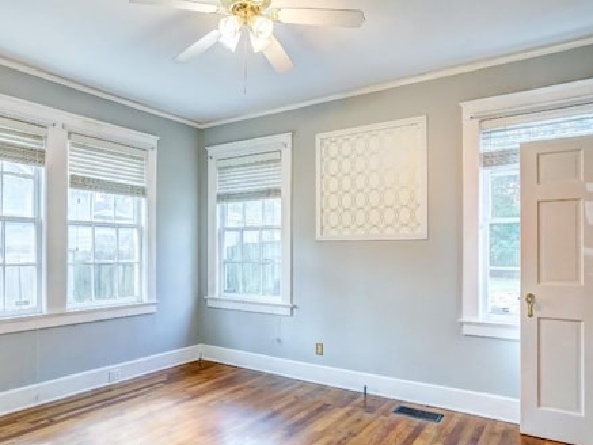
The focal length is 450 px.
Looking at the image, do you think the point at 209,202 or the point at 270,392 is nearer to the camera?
the point at 270,392

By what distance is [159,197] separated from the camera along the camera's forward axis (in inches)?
187

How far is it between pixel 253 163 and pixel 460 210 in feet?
7.26

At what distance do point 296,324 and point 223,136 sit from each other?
90.7 inches

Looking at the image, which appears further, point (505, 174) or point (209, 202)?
point (209, 202)

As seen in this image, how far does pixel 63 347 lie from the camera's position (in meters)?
3.73

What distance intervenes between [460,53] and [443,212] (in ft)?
4.10

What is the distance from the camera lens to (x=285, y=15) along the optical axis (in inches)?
97.0

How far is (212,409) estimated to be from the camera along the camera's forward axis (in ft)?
11.8

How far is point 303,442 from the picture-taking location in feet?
10.00

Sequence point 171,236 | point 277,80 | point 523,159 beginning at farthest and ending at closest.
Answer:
point 171,236 > point 277,80 > point 523,159

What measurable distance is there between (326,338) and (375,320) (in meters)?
0.54

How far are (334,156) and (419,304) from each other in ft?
5.18

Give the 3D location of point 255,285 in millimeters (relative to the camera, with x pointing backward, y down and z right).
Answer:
(-4932, 699, -462)

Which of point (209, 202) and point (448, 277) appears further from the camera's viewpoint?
point (209, 202)

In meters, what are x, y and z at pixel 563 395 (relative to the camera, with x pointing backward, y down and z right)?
(-3.25, 1.17, 1.79)

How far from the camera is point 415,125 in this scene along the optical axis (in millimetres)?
4031

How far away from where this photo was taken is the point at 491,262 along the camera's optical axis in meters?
3.75

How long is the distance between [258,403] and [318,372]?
0.84 metres

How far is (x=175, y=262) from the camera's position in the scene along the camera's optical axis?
4.96 metres

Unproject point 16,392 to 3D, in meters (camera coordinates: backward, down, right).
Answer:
(-3.35, 1.36, -2.23)

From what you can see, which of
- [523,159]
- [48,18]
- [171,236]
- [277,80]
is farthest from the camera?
[171,236]

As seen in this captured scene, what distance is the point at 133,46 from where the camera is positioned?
3.21 meters
